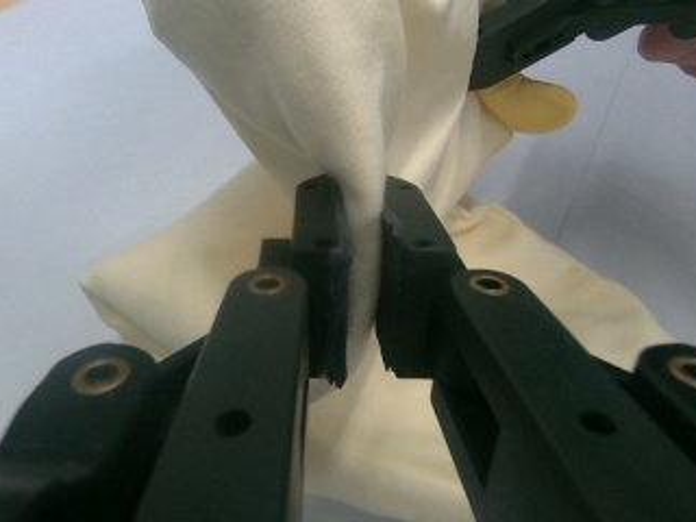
How far does the camera sit from the surface at x=307, y=75? [cm]
9.0
I'd like to know the distance between the surface at x=125, y=105 and the surface at x=25, y=262. [cm]
9.1
nearer the camera? the surface at x=25, y=262 or the surface at x=649, y=188
surface at x=25, y=262
